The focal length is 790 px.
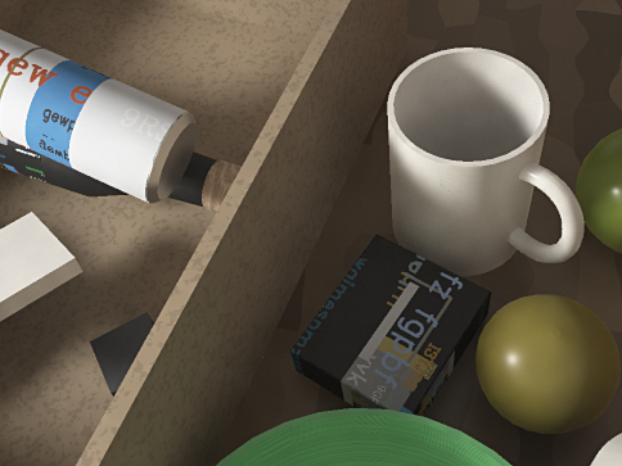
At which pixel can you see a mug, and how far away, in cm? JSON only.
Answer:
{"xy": [473, 197], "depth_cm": 39.1}

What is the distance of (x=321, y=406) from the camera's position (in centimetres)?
42.3

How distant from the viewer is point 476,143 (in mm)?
469

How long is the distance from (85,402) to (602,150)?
12.28 inches

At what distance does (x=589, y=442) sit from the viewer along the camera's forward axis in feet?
1.31

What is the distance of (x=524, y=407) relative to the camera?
0.36 meters

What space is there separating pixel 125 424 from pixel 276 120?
0.16 metres

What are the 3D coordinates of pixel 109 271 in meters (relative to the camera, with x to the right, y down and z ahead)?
(-0.123, 0.024, 0.481)

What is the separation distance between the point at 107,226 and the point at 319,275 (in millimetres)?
142

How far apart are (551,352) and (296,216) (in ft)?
0.49

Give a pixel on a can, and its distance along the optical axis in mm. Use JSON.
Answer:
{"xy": [66, 111], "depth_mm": 397}

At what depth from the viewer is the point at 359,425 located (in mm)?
363

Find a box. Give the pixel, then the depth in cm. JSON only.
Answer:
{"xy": [391, 330], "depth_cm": 41.3}

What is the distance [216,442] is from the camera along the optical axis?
409mm

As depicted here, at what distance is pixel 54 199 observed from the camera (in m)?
0.52

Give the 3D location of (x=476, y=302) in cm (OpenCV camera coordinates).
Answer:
(8.6, 3.6, 41.6)

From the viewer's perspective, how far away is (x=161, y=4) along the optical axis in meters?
0.61
